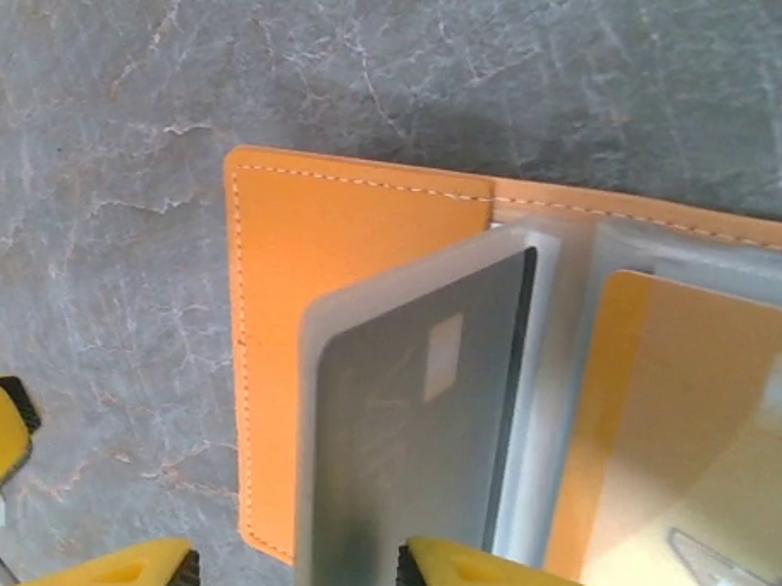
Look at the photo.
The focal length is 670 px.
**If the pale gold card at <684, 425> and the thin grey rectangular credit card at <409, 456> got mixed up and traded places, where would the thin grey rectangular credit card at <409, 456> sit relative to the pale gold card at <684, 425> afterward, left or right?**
right

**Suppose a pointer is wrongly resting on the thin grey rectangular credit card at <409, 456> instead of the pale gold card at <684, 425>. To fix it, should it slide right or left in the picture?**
right

